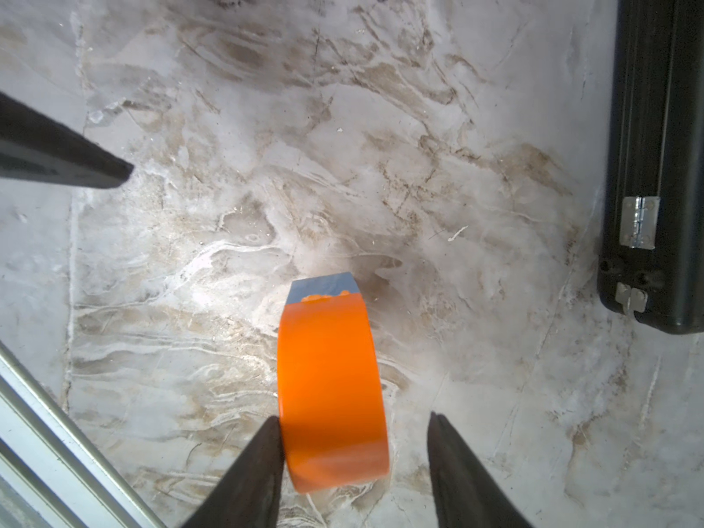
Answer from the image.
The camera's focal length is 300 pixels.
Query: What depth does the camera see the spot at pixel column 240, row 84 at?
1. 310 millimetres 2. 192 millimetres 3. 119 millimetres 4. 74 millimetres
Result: 2
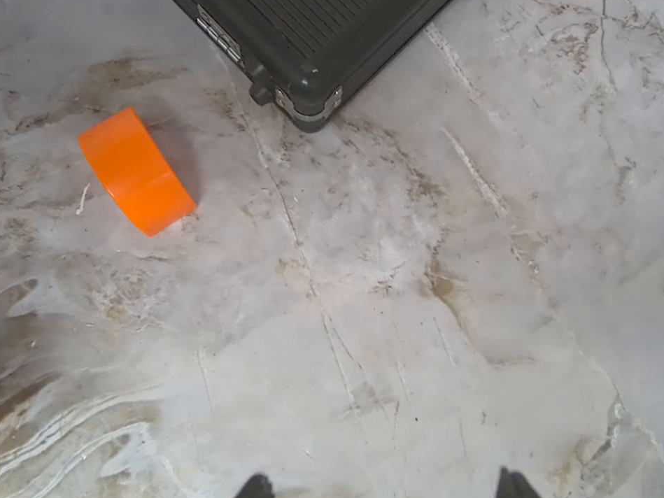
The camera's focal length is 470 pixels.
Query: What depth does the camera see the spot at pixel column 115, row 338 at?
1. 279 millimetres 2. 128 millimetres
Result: 1
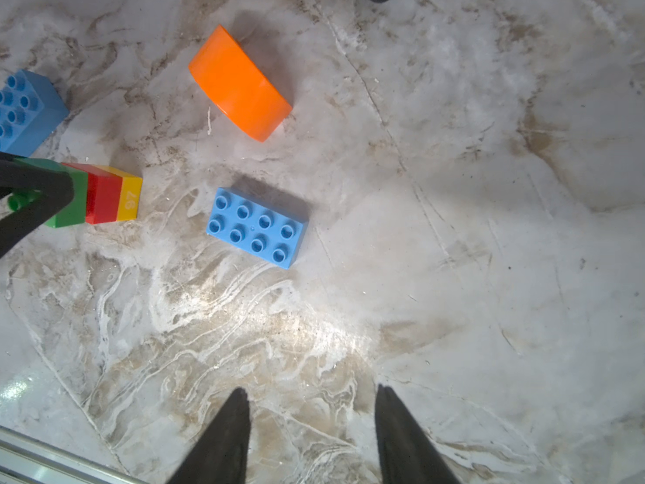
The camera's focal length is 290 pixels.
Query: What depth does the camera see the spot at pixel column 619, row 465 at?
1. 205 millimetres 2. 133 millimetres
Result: 1
